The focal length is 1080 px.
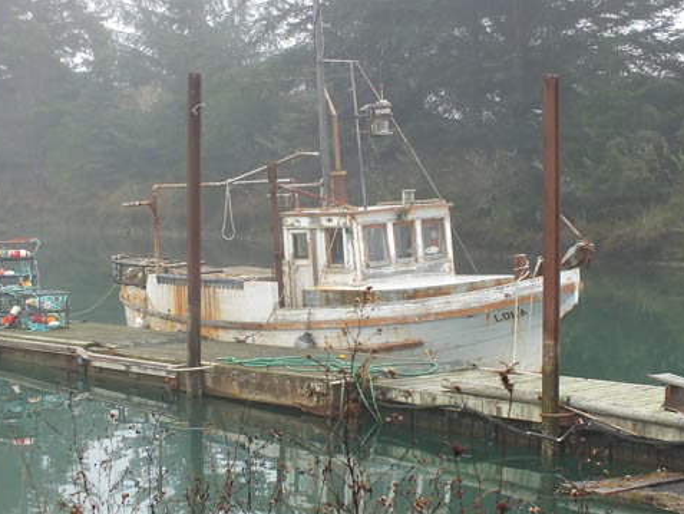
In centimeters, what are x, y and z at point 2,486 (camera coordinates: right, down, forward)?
(-391, 263, 1248)

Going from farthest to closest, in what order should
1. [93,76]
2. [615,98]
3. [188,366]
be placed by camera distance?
[93,76], [615,98], [188,366]

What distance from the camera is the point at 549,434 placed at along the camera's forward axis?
11727mm

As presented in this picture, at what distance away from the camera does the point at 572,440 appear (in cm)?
1219

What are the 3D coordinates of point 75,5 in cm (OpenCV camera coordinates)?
(-1751, -1653, 7134)

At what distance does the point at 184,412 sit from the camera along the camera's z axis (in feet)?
51.9

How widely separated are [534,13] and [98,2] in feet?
122

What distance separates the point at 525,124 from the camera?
41827 mm

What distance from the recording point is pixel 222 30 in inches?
2428

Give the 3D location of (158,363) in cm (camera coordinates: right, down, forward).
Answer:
(-283, 165, 1668)

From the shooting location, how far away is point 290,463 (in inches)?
531

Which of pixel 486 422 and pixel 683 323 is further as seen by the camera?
pixel 683 323

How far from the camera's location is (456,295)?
16.8 meters

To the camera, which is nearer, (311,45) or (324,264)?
(324,264)

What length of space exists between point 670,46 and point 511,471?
29.8 metres

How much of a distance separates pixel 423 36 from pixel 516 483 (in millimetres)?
33086

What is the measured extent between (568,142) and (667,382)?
28.7 meters

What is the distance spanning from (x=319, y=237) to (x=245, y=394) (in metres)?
3.79

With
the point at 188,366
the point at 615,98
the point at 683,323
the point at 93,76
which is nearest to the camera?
the point at 188,366

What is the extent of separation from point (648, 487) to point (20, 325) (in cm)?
1460

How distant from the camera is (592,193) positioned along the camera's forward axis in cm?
3768

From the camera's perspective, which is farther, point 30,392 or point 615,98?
point 615,98

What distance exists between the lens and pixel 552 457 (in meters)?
12.0
